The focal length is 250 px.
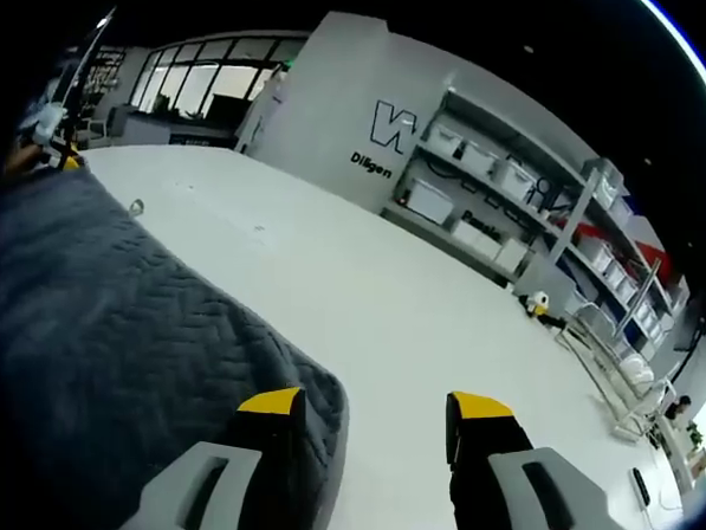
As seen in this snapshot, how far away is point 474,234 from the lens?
1975 millimetres

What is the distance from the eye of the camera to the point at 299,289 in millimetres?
277

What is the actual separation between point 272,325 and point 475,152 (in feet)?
6.923

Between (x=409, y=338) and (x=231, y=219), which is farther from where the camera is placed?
(x=231, y=219)

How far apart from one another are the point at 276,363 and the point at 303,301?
0.101 m

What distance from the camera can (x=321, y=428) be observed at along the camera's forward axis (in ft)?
0.430

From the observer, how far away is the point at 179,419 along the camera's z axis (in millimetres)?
95

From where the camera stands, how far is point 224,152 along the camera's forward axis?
35.06 inches

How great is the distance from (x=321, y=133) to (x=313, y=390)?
2720 mm

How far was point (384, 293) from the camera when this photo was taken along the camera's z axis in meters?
0.360

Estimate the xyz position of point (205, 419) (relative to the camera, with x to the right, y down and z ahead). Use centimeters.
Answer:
(-8.7, 8.6, 10.5)

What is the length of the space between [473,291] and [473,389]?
40.2 centimetres

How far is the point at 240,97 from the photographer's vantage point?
9.682 ft

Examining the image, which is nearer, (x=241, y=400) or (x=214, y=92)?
(x=241, y=400)

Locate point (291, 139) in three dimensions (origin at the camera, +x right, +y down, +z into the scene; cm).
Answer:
(-68.6, -138.1, 244.2)

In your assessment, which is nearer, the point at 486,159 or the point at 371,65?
the point at 486,159

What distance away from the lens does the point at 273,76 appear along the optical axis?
1971mm

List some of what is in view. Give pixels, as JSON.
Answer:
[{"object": "towel", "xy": [109, 329]}]
